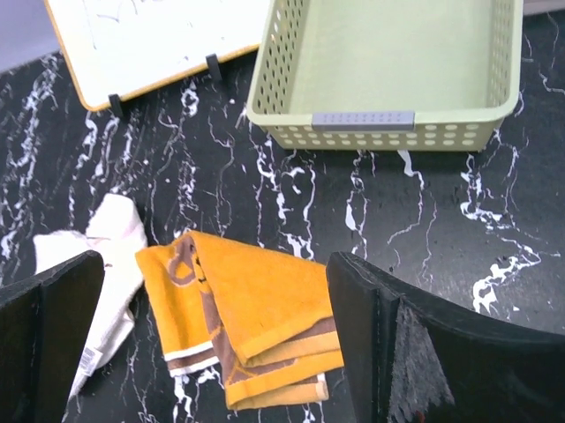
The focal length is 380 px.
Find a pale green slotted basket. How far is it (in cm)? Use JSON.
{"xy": [387, 74], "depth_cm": 39.4}
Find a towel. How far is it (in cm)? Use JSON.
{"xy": [244, 316], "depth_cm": 34.2}
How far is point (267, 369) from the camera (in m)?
0.339
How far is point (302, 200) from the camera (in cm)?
39.5
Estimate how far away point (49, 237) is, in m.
0.459
